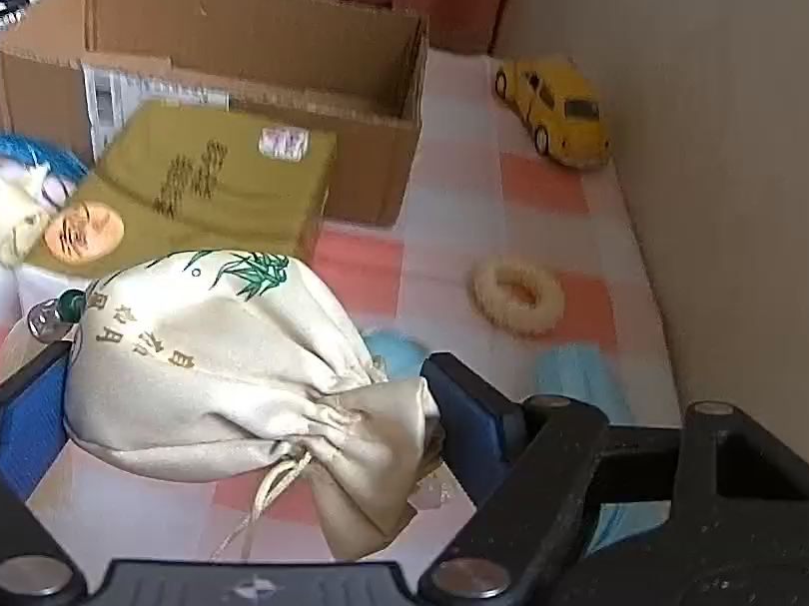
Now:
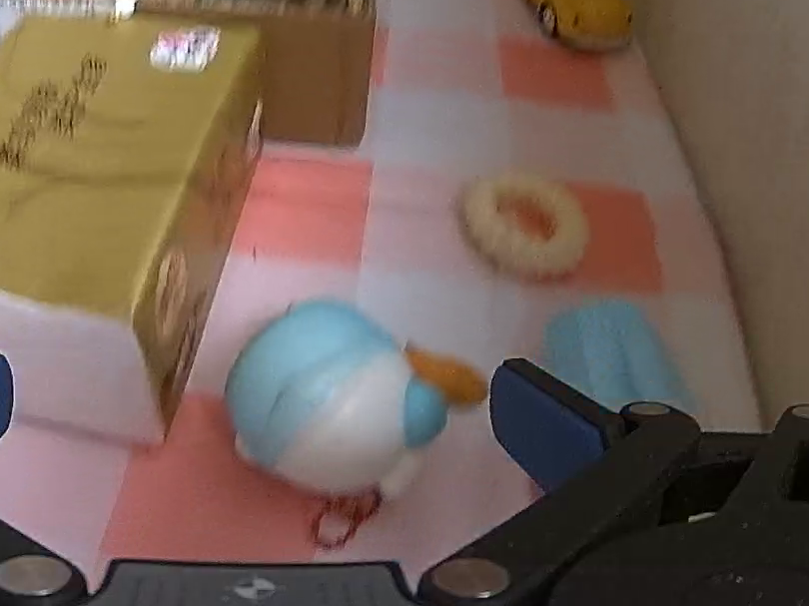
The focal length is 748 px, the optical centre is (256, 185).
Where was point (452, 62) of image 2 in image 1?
[464, 169]
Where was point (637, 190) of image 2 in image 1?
[602, 277]
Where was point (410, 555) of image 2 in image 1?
[436, 513]
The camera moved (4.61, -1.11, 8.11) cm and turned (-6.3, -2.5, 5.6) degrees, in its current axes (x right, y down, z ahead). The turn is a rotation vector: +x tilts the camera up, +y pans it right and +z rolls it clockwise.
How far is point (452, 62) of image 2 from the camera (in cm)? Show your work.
In image 1: (464, 169)
Lens distortion: small
Corrected for the turn = (464, 169) rotated by (6.3, 2.5, -5.6) degrees = (495, 63)
Disparity in x = 495 - 452 = 43 px
Pixels from centre = 495 - 256 = 239 px
Depth = (focal length * move right - pixels from centre * move ahead) / disparity = (748 * 4.61 - 239 * 8.11) / 43 = (3448.28 - 1938.29) / 43 = 1509.99 / 43 = 35.1 cm
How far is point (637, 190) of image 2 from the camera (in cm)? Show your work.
In image 1: (602, 277)
Lens distortion: too large to triangulate
Depth by eye: about 27.2 cm
